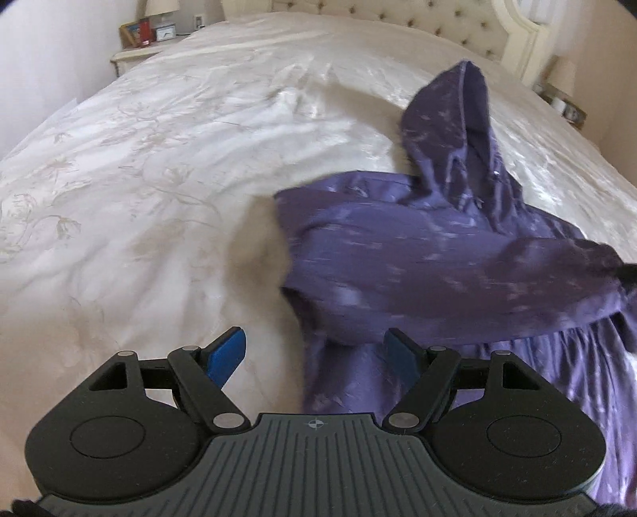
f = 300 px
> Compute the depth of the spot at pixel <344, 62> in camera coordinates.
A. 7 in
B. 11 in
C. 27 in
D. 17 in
C
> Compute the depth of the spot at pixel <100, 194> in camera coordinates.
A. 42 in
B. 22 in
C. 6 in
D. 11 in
D
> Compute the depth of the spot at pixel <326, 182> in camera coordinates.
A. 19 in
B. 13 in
B
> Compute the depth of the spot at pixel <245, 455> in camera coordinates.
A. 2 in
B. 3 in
A
